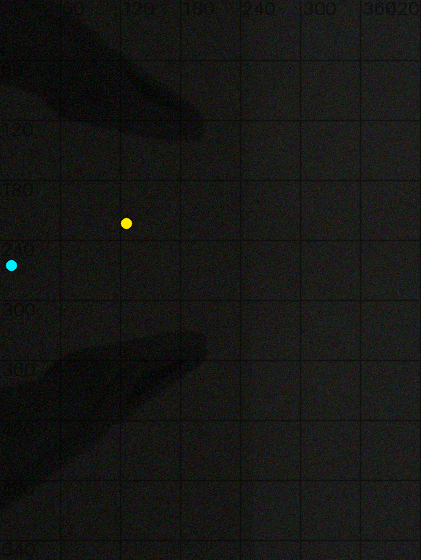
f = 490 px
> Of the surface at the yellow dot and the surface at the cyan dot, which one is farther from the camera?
the surface at the yellow dot
